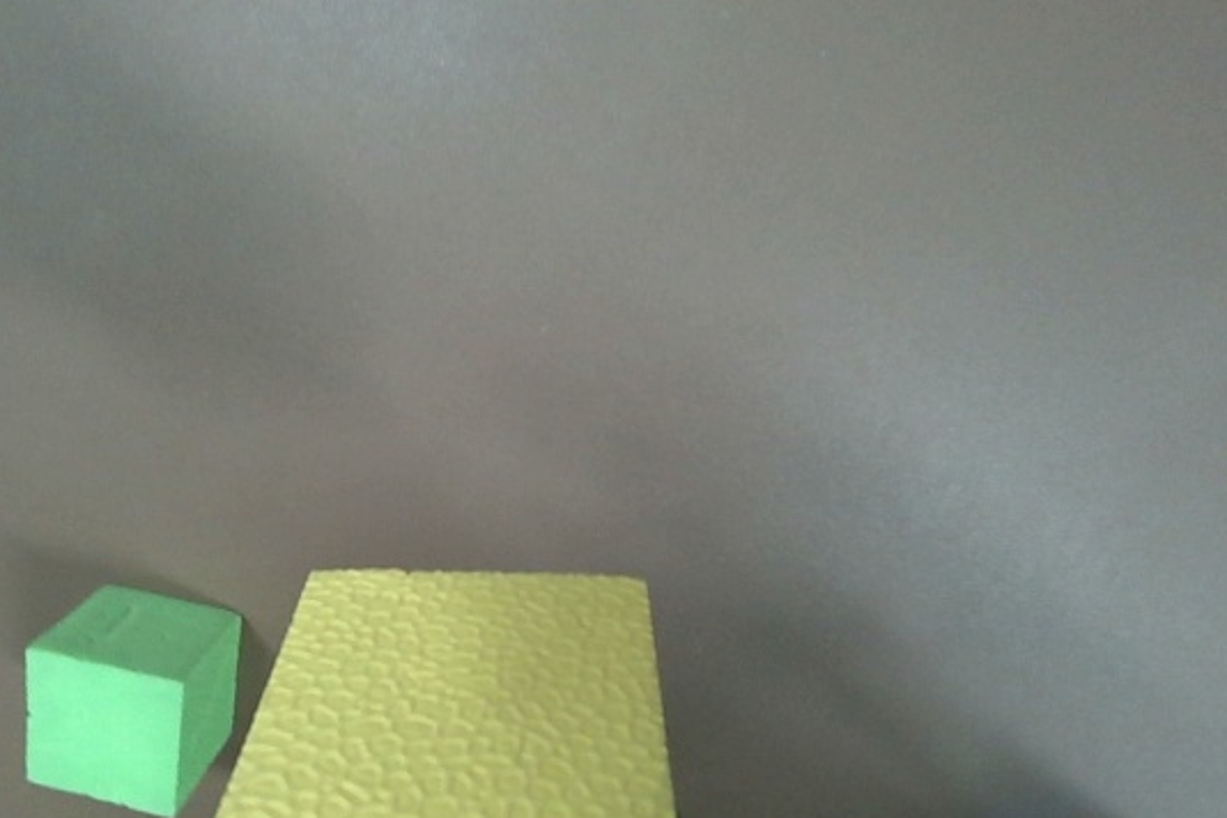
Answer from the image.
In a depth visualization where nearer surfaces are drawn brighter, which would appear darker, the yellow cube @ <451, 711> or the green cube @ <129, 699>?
the green cube
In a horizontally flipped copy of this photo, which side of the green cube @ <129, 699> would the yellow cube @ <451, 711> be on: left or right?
left
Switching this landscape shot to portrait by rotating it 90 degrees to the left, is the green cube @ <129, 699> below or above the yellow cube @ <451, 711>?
below
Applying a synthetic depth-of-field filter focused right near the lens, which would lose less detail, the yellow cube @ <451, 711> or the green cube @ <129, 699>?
the yellow cube
